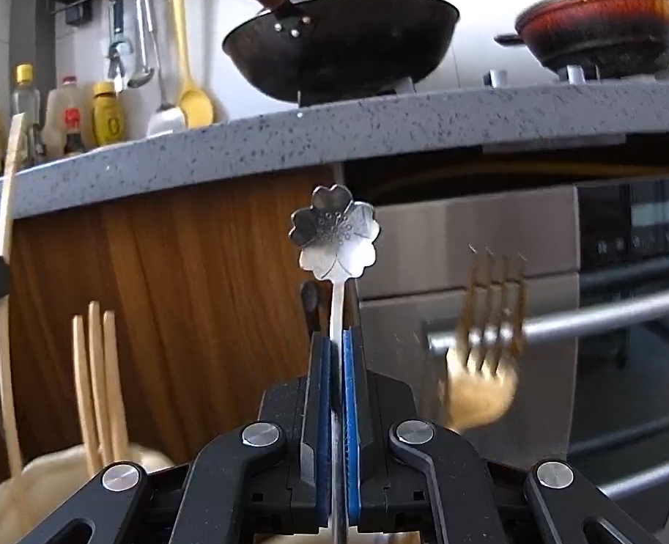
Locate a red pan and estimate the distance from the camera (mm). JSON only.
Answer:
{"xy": [605, 28], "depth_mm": 480}

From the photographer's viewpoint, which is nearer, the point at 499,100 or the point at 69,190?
the point at 499,100

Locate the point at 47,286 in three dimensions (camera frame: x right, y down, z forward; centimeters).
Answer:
(-29.7, 2.0, 40.0)

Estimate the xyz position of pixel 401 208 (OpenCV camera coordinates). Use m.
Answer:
(0.054, -0.051, 0.358)

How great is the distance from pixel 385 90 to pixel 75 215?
0.433m

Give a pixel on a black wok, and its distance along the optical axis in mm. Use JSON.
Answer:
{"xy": [345, 50], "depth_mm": 516}

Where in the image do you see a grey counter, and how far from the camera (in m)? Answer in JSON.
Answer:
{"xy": [411, 116], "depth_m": 0.313}

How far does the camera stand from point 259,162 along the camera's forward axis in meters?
0.328

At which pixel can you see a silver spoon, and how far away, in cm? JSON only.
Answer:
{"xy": [335, 231], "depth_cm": 14.0}

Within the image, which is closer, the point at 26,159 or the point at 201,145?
the point at 201,145

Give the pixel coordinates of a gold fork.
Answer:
(488, 336)

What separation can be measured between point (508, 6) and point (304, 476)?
3.308ft

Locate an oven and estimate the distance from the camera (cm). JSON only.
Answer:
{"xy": [667, 306], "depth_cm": 31.6}

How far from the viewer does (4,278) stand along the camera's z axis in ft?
0.448

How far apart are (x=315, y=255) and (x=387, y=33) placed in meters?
0.480

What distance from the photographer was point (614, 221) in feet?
1.139

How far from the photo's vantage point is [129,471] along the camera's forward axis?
0.070 m

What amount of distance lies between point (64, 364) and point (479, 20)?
95.0 cm

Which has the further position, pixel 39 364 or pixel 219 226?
pixel 39 364

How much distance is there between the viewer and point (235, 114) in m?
0.893

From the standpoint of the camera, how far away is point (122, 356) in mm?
411

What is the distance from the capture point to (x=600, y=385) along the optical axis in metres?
0.388

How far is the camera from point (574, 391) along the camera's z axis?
1.281 feet
